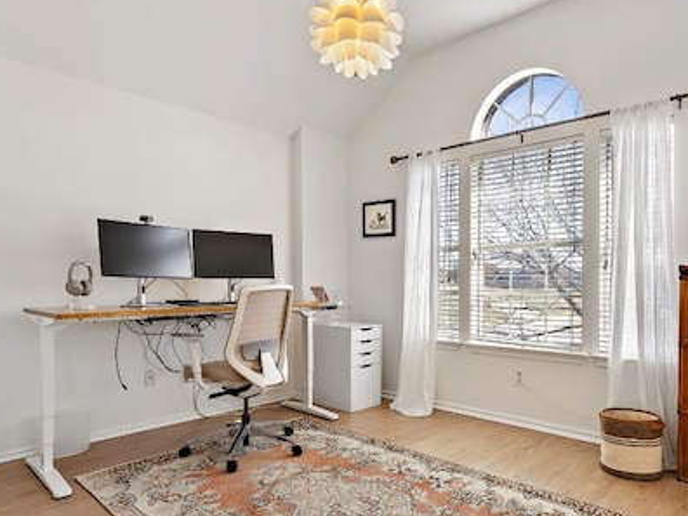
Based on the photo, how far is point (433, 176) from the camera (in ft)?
13.4

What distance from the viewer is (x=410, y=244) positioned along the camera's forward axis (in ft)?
13.6

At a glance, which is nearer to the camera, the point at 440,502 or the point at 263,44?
the point at 440,502

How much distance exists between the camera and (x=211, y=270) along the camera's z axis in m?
3.87

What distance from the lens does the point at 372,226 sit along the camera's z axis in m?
4.66

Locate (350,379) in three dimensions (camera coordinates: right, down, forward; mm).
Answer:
(65, 1006, 4079)

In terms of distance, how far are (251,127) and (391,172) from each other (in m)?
1.28

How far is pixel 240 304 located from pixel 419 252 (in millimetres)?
1731

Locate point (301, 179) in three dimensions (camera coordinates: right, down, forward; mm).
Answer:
(-361, -699, 4600)

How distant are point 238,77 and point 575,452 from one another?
361cm

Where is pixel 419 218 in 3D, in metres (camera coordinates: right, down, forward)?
(0.64, -0.33, 4.12)

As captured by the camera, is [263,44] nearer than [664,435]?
No

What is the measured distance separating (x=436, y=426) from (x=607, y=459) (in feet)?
4.15

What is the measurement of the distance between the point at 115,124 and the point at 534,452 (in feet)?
11.8

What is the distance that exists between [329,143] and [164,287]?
2027 millimetres

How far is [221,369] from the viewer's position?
310 centimetres

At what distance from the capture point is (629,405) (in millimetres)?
2862

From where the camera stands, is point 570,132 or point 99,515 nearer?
point 99,515

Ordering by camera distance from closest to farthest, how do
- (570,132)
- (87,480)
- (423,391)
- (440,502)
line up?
(440,502)
(87,480)
(570,132)
(423,391)

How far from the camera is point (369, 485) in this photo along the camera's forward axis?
8.46 ft

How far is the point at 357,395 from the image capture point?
4114 millimetres

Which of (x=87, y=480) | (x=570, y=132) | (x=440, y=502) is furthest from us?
(x=570, y=132)

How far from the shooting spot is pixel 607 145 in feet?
10.4
